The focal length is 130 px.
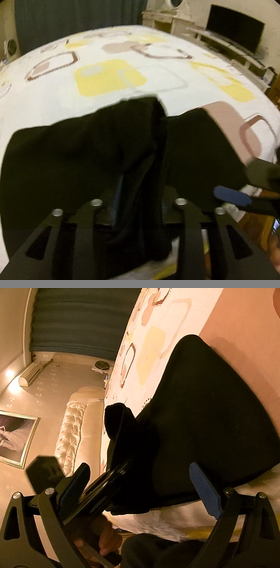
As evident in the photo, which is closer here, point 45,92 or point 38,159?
point 38,159

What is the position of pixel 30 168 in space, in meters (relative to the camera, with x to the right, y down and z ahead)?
(-0.152, 0.039, 0.131)

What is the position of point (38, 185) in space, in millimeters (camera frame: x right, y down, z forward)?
(-127, 56, 121)

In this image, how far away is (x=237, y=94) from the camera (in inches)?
12.42

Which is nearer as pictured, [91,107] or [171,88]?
[91,107]

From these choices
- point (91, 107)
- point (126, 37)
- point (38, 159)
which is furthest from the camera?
point (126, 37)

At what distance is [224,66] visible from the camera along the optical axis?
440mm

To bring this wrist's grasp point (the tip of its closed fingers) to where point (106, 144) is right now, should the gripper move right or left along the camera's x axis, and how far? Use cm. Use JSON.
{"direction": "left", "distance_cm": 3.6}

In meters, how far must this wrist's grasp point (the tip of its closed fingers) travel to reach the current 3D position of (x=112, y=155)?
0.04

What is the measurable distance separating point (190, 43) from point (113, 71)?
63.9 cm

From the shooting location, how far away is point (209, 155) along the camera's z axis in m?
0.15

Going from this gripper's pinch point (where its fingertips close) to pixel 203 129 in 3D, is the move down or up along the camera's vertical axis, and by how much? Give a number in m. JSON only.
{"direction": "up", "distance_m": 0.053}

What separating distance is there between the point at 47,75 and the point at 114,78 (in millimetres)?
283

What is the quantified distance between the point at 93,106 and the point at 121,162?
0.520 ft

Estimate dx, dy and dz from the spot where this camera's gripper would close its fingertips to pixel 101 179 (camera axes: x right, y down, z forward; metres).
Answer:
(-0.040, 0.004, 0.002)

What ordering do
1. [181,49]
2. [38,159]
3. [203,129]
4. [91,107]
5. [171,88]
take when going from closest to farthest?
[38,159], [203,129], [91,107], [171,88], [181,49]

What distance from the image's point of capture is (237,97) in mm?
302

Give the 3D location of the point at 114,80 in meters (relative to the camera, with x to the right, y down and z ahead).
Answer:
(-0.063, -0.149, 0.300)

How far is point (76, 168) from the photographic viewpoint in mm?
138

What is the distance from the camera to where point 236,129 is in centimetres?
22.5

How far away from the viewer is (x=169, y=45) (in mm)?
522

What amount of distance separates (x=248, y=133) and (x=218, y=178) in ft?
0.61

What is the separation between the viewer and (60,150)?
0.484 ft

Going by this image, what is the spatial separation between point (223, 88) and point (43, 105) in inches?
19.59

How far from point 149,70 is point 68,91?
228mm

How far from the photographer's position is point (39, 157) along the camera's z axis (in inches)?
5.64
